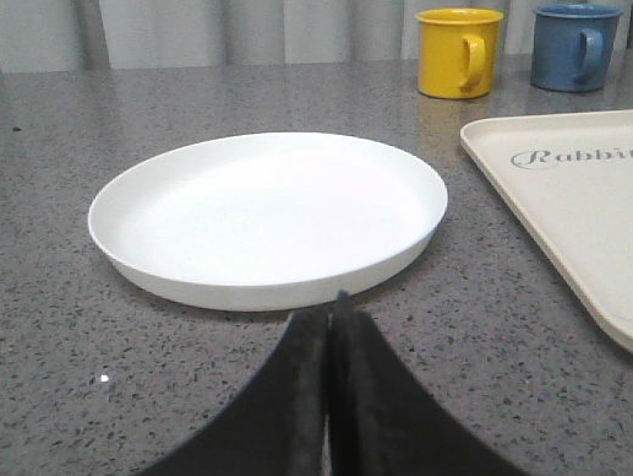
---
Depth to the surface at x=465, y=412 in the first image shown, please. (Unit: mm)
I'd say 203mm.
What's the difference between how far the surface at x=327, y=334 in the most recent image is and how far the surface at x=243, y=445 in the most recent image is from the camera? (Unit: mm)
Looks like 42mm.
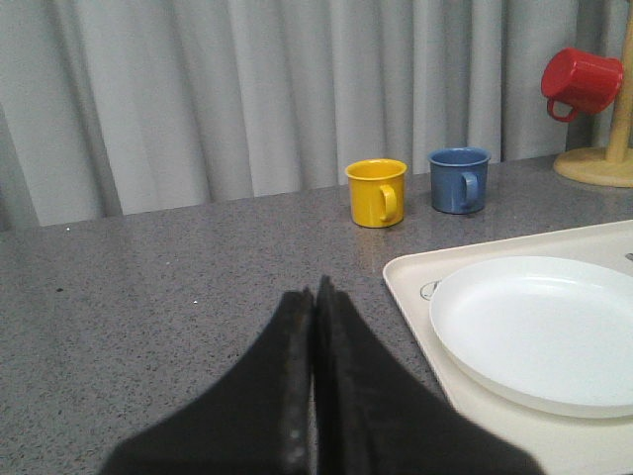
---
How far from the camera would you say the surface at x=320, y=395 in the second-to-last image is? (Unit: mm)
Around 90mm.
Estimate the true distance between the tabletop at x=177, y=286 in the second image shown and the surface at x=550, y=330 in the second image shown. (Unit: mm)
About 361mm apart.
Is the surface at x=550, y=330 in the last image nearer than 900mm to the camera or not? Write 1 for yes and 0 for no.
1
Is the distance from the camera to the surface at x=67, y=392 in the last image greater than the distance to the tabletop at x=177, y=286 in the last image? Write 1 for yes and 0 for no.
0
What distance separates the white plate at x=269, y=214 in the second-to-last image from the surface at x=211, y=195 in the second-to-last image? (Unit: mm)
Estimated: 47mm.
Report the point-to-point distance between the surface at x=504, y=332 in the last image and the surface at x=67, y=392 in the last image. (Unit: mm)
It's about 349mm.
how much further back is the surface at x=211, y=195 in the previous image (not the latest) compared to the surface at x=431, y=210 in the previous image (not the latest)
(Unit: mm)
The surface at x=211, y=195 in the previous image (not the latest) sits 60mm further back.
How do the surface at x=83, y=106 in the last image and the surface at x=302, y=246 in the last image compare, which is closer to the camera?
The surface at x=302, y=246 in the last image is closer to the camera.
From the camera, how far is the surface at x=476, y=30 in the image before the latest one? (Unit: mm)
507mm, roughly.
